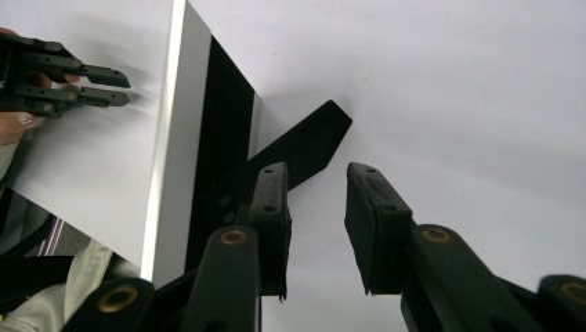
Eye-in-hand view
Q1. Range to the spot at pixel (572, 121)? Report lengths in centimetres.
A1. Somewhere near 20.7 centimetres.

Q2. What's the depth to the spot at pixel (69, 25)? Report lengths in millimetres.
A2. The depth is 385 millimetres.

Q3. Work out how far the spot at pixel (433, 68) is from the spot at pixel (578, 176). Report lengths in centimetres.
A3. Close to 12.4 centimetres.

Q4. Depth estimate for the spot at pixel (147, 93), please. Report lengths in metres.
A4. 0.336 metres, roughly.

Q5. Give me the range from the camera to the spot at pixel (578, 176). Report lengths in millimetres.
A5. 205 millimetres.

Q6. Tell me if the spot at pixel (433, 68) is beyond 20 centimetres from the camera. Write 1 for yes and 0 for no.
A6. 1

